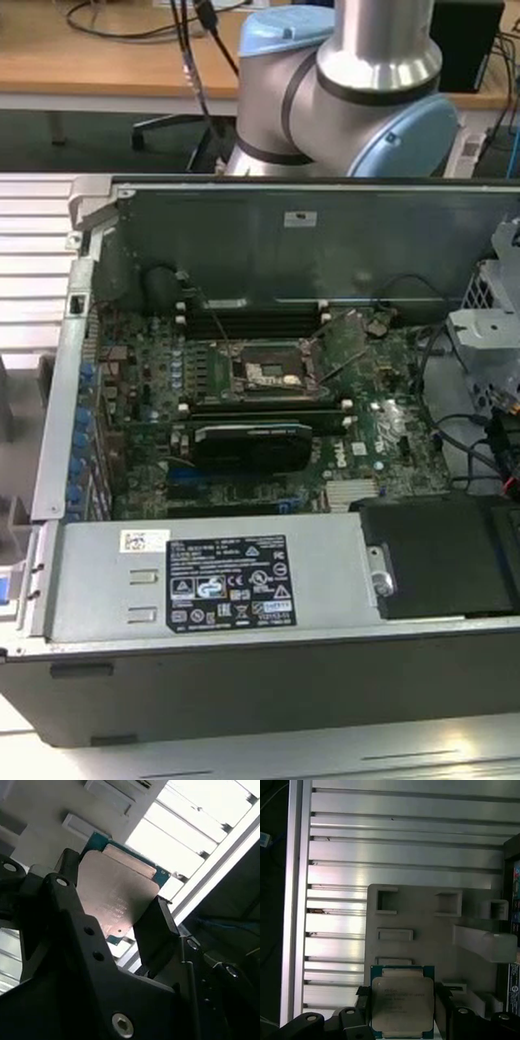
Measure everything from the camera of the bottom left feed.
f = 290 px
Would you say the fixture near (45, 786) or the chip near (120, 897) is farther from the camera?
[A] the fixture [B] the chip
A
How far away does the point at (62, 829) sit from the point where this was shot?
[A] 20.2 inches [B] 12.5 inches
B
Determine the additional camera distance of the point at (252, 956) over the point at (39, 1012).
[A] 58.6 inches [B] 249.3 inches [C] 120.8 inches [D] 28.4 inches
A
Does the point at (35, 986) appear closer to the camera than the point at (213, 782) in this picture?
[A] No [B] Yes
B
